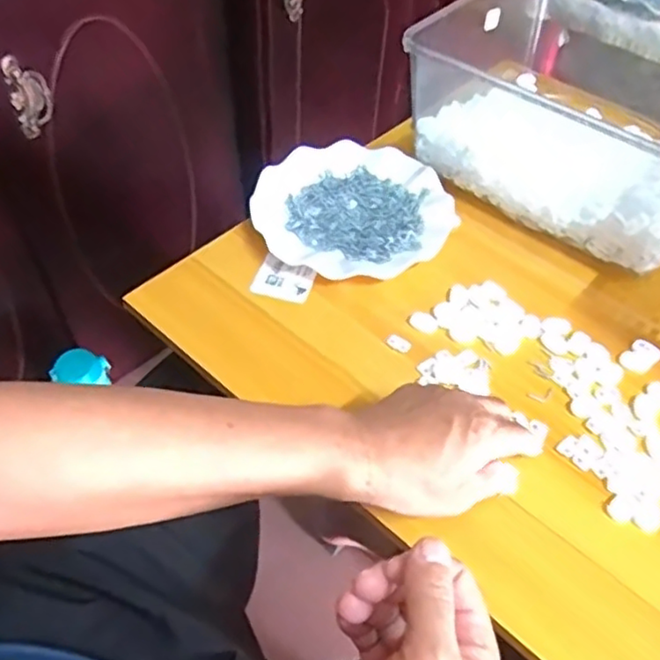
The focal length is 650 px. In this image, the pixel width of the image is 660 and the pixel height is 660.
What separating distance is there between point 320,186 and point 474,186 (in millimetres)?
150

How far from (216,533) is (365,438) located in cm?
22.9

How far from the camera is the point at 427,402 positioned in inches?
16.23

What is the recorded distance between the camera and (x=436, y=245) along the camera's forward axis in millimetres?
586

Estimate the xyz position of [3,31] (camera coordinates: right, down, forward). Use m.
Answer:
(-0.318, -0.291, 0.637)

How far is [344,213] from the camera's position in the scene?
2.047 feet

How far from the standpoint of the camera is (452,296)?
56.8 cm

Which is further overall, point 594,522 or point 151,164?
point 151,164

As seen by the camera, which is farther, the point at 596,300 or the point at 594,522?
the point at 596,300

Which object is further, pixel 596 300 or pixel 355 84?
pixel 355 84

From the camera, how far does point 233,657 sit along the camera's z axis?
0.411 metres

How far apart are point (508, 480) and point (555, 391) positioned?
10.7 centimetres

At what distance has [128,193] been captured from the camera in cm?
84.4

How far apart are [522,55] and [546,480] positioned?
0.534 meters

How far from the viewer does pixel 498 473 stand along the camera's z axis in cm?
42.8

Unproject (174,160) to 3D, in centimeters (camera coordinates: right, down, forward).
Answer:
(-20.0, -21.8, 84.2)

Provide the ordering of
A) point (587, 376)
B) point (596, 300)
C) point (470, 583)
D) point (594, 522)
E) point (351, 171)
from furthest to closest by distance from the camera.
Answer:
point (351, 171) > point (596, 300) > point (587, 376) > point (594, 522) > point (470, 583)

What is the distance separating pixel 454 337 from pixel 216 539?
0.262 m

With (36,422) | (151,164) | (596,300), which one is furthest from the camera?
(151,164)

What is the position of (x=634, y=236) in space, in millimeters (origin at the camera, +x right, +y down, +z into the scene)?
(257, -79, 552)

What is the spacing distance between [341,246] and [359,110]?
502 mm

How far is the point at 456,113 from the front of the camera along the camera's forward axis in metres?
0.664

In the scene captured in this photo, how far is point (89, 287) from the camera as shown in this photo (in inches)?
36.16
